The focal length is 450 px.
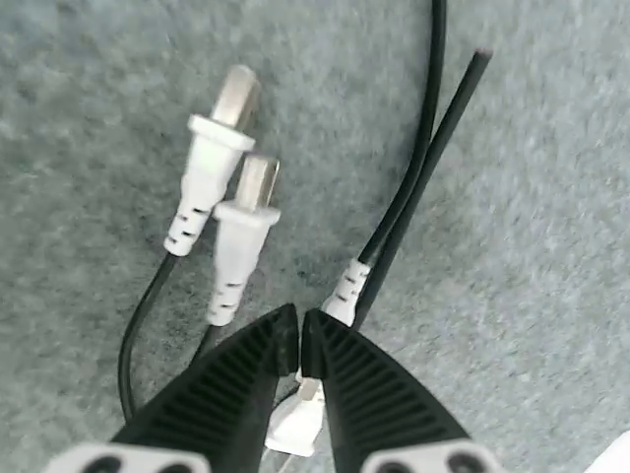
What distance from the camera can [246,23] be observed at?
12.5cm

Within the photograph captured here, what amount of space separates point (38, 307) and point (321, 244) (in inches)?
3.65

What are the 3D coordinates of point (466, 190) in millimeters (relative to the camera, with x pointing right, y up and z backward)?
(66, 17, -189)

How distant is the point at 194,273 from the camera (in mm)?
149

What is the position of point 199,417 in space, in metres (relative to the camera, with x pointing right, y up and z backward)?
(-0.022, -0.036, -0.087)

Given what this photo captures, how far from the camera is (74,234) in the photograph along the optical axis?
0.127 metres

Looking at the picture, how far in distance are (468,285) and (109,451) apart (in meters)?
0.178

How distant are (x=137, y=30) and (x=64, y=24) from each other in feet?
0.054

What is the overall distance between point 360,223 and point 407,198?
0.065 feet

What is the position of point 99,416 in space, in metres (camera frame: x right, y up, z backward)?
(-0.073, -0.064, -0.155)

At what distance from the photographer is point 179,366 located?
162 millimetres

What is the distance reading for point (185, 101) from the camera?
12.6cm

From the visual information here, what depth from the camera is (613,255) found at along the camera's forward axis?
0.770 feet

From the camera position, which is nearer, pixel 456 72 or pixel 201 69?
pixel 201 69

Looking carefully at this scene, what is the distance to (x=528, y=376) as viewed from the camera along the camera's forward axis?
24.6cm

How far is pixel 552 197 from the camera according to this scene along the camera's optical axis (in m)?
0.214

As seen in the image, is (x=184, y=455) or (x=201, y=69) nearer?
(x=184, y=455)

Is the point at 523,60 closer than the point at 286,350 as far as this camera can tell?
No

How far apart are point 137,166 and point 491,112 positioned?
0.440ft

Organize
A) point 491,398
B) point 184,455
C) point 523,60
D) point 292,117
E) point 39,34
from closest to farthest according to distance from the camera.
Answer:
point 184,455 → point 39,34 → point 292,117 → point 523,60 → point 491,398

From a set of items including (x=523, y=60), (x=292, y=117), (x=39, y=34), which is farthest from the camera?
(x=523, y=60)

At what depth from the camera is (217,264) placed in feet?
0.475

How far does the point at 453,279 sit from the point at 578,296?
0.273 feet
